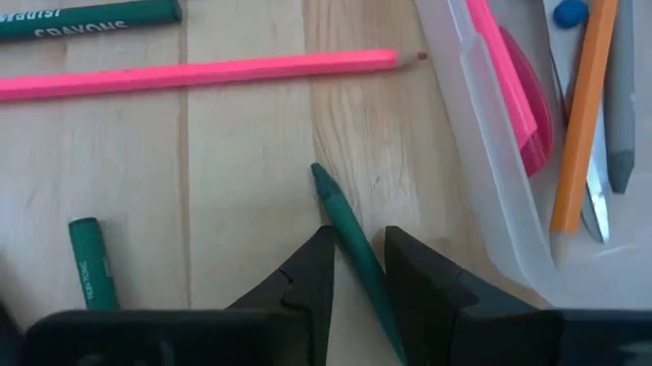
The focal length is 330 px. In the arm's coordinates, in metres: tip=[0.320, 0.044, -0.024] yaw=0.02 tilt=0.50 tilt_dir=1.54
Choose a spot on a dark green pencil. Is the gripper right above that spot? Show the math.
Dark green pencil: at (341, 215)
Going straight down, the gripper lands at: (358, 241)
Offset right in the picture ≈ -0.007 m
Offset up in the picture ≈ 0.008 m
Picture right, in the arm's axes = (cos(yaw), sin(yaw)) = (cos(0.02), sin(0.02)) = (1.000, 0.020)
Picture up, in the arm's axes = (-sin(yaw), cos(yaw)) = (-0.020, 1.000)
Move = offset right · picture right + offset up · picture up = -0.007 · (1.000, 0.020) + 0.008 · (-0.020, 1.000) = (-0.007, 0.008) m
New position = tip + move = (0.320, 0.044) + (-0.007, 0.008) = (0.313, 0.052) m
Length of the move = √((-0.007)² + 0.008²) = 0.011 m
Lined up (within 0.02 m)? 0.011 < 0.02, so yes
